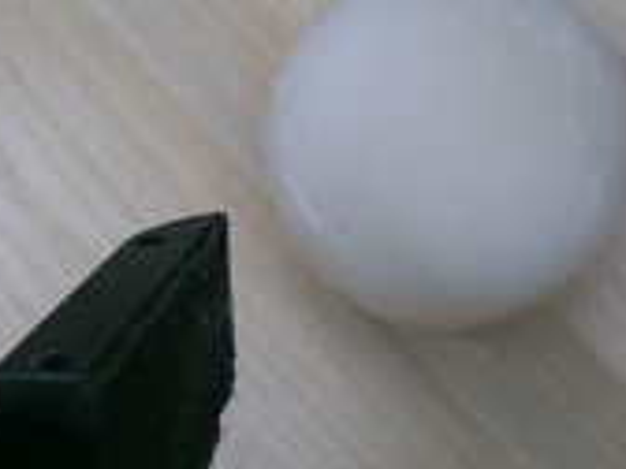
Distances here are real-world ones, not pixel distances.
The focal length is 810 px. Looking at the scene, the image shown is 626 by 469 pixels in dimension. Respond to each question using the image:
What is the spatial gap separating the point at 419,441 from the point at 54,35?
0.115 metres

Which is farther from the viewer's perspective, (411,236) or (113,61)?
(113,61)

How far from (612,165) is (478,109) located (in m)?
0.024

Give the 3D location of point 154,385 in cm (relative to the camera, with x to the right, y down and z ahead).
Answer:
(-1.4, 1.4, 7.9)

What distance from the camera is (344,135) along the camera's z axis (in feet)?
0.437

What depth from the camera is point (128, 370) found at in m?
0.073

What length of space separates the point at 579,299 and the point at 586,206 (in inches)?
1.47

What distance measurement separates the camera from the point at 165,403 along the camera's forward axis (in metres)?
0.081

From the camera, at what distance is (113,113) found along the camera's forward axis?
178mm

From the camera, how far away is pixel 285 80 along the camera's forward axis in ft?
0.454

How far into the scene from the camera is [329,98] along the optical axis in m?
0.135

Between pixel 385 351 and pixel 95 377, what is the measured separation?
103mm

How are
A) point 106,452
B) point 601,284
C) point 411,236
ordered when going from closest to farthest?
point 106,452
point 411,236
point 601,284

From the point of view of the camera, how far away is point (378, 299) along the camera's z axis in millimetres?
136

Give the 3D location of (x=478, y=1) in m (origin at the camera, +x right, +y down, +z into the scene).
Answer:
(0.028, -0.040, 0.134)

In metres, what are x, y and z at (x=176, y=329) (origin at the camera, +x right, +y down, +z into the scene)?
(-0.013, 0.009, 0.084)

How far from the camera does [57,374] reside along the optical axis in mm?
68

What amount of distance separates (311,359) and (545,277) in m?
0.057

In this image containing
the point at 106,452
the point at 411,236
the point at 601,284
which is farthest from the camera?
the point at 601,284

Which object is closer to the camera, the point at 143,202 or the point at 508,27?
the point at 508,27

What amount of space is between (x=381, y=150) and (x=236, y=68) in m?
0.055

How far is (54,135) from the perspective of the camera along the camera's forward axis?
0.180 metres

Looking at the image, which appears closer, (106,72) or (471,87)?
(471,87)
